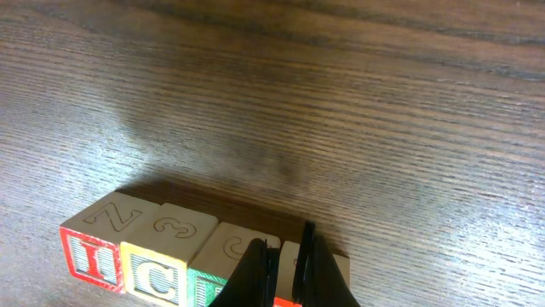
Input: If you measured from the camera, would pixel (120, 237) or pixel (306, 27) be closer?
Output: pixel (306, 27)
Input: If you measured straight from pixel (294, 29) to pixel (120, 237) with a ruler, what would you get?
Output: around 10.5 cm
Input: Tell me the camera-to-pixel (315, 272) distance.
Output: around 6.6 cm
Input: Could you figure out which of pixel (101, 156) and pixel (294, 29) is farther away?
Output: pixel (101, 156)
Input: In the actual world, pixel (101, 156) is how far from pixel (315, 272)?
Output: around 12.1 cm
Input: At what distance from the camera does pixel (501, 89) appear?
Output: around 8.5 cm
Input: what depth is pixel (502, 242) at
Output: around 10.1 cm
